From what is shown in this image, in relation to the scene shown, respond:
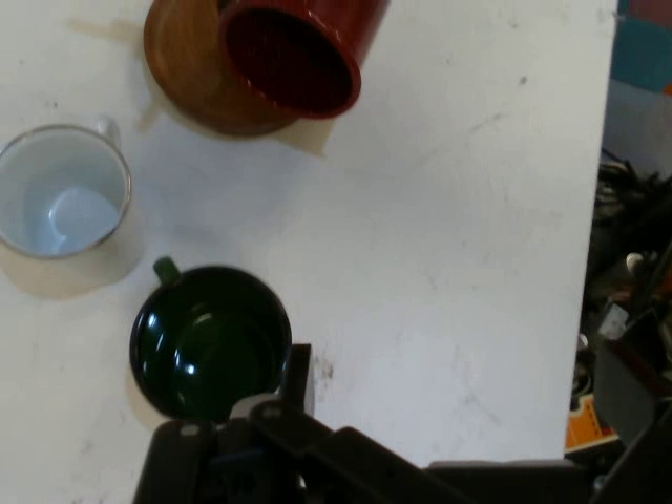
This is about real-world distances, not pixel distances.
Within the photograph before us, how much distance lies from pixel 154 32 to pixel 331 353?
284 mm

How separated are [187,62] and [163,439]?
42.8 centimetres

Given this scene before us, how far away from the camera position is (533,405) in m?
0.45

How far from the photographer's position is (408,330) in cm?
46.1

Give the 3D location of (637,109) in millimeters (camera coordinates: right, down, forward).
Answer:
(569, -268, 1212)

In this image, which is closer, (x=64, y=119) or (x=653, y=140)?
(x=64, y=119)

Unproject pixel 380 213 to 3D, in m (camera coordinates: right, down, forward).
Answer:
(0.034, -0.029, 0.485)

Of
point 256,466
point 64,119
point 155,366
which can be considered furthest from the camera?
point 64,119

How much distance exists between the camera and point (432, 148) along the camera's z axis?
50.4 centimetres

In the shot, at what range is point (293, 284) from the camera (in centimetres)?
46.5

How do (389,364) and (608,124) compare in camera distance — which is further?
(608,124)

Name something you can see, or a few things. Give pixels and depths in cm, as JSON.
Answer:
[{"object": "white mug", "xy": [58, 191], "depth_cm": 45.9}, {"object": "dark green mug", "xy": [210, 342], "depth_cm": 44.4}, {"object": "red mug", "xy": [298, 47], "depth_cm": 46.5}]

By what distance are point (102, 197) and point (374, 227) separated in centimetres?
20.3

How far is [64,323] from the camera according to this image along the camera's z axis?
1.456 feet

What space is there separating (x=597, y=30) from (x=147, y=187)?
39.9 cm

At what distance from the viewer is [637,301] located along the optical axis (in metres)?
0.80

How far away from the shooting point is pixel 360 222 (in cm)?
48.2

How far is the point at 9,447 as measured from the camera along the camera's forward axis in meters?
0.42
